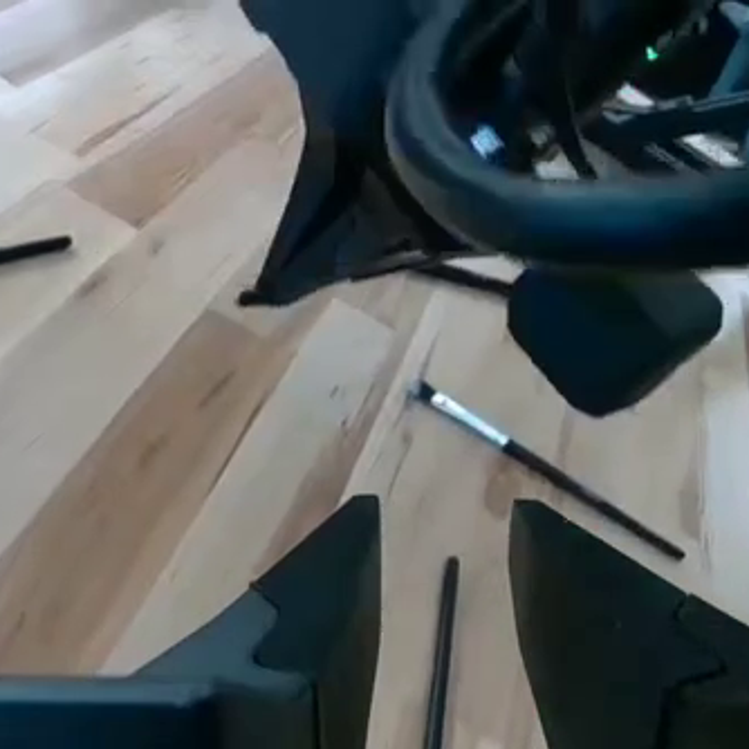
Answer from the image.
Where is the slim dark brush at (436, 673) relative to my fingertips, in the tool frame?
0.5 cm right / 12.0 cm down / 11.3 cm forward

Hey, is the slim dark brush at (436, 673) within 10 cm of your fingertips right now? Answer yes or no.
No

